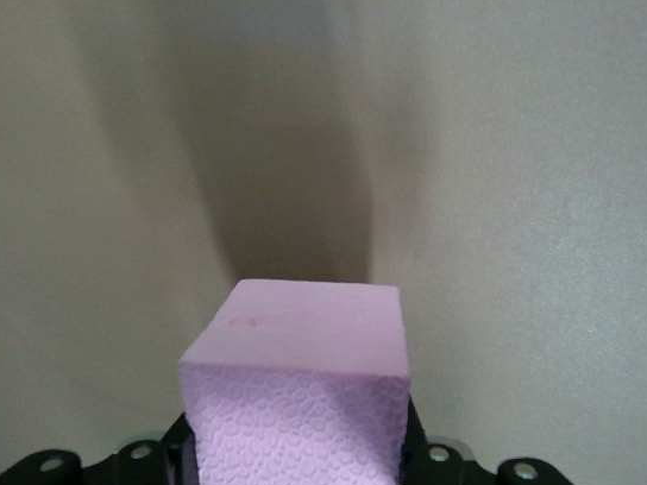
Operator: Pixel <452, 2>: less than 11 centimetres from camera? Return JSON.
Robot: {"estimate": false}
Operator: Distance of the pink block at <296, 417> from the lens, in centimeters? A rough figure will do. Return JSON.
Robot: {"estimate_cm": 12}
Operator: Estimate the camera's range to pixel <163, 39>. Measure in centimeters. A rough figure will do. Return JSON.
Robot: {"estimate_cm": 20}
Operator: Which one is closer to the lens, pixel <570, 140> or pixel <542, 477>, in this image? Return JSON.
Robot: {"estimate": "pixel <542, 477>"}
Operator: Estimate the distance between the camera and pixel <99, 18>. Measure in centimeters. A rough figure will do. Return JSON.
Robot: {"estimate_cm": 20}
Operator: Is pixel <194, 265> more in the foreground than pixel <333, 371>? Return JSON.
Robot: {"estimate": false}
Operator: What's the straight distance from pixel <163, 39> over to the pink block at <296, 417>, in centimeters? A rough figure will do. Return JSON.
Robot: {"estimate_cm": 16}
